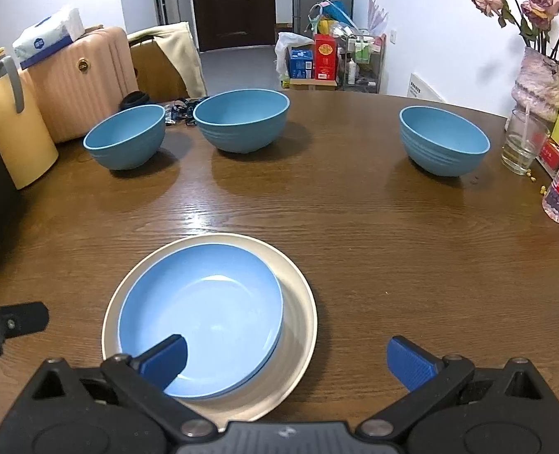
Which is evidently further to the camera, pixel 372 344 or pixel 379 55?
pixel 379 55

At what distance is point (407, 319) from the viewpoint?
0.276 m

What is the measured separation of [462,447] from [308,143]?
507 millimetres

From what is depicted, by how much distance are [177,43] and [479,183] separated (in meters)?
0.811

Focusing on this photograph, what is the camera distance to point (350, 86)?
205.4 centimetres

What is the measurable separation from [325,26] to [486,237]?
2611 millimetres

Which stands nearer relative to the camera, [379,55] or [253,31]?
[379,55]

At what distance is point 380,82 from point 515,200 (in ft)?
6.220

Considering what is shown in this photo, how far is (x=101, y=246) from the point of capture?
0.365 meters

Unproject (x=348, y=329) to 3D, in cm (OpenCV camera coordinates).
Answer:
(6.5, 9.6, 27.3)

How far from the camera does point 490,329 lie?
0.259 metres

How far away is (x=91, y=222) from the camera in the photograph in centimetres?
40.3

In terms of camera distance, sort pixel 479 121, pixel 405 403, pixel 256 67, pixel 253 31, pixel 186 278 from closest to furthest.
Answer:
pixel 405 403 → pixel 186 278 → pixel 479 121 → pixel 256 67 → pixel 253 31

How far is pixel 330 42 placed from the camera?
170.3cm

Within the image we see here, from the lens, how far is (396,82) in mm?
1681

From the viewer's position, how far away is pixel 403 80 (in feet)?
5.168

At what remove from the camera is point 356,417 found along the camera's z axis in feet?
0.701

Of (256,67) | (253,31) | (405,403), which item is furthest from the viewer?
(253,31)

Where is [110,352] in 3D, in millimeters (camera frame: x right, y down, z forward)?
(-158, 110, 234)

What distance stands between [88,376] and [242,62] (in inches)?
168.62

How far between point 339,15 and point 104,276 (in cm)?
271.1

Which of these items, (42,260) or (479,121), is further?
(479,121)

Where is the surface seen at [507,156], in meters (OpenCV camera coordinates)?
(0.447, -0.157, 0.474)
